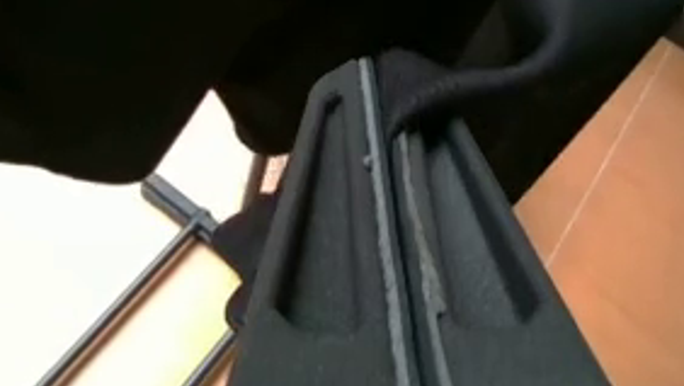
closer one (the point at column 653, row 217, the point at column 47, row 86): the point at column 47, row 86
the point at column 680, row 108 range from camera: 5.7 feet
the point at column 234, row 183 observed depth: 4.6 feet
